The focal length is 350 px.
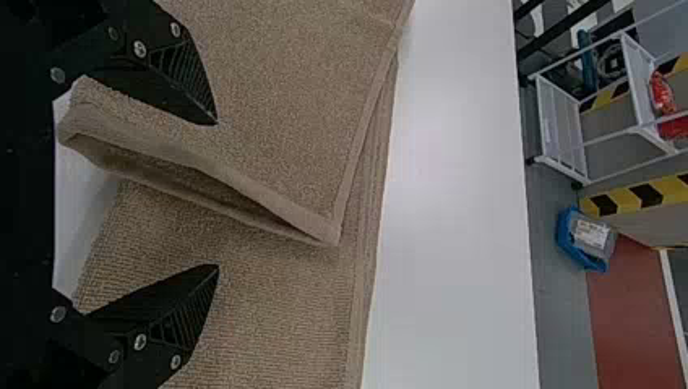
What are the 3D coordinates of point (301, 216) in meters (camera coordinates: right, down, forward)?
(-0.030, 0.015, 0.220)

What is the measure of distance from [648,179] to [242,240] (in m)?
2.107

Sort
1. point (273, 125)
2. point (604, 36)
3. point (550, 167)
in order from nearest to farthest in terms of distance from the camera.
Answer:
1. point (273, 125)
2. point (550, 167)
3. point (604, 36)

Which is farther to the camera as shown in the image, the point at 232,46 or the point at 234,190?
the point at 232,46

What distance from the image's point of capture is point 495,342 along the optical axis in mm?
299

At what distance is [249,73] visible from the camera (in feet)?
0.784

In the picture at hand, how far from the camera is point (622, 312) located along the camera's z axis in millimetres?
1853

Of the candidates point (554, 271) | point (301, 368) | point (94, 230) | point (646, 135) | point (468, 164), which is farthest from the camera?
point (554, 271)

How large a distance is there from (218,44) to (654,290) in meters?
2.744

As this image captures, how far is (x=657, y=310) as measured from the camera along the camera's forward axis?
6.664 ft

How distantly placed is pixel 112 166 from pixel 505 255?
32.2 centimetres

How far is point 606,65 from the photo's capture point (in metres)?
2.096

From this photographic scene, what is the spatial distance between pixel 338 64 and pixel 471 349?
25.3cm

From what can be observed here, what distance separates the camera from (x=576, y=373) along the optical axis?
154.4cm

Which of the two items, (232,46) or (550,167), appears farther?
(550,167)

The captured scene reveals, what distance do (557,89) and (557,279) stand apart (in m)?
1.090

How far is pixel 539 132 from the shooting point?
193.5 centimetres

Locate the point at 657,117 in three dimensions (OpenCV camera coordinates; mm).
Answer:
(1326, -325, 1500)

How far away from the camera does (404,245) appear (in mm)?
282

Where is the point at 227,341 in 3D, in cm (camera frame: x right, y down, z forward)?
(-6.7, 8.2, 19.3)

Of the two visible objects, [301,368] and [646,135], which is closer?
[301,368]

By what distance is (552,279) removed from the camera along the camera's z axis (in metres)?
1.648

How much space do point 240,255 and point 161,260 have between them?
4.2 cm
